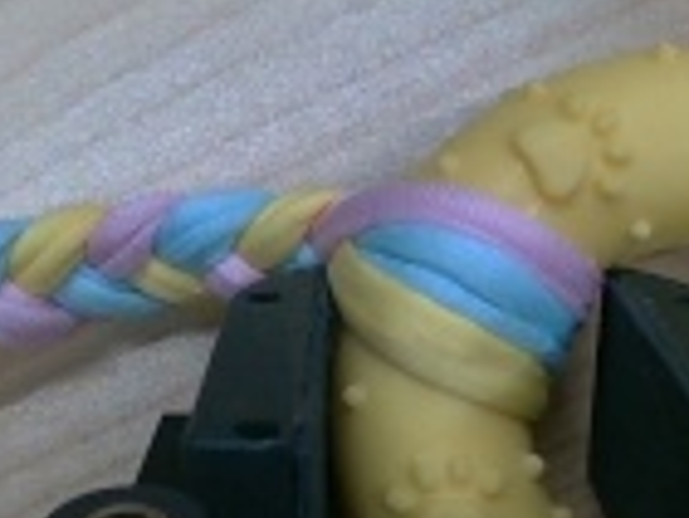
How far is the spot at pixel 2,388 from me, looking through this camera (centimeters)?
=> About 11.3cm
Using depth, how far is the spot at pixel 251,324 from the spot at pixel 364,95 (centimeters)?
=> About 4.5cm
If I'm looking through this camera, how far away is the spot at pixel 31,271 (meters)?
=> About 0.106m
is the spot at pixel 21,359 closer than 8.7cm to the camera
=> No
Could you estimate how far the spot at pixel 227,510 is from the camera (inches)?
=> About 2.7in
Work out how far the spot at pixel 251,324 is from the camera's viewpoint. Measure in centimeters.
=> About 8.4cm
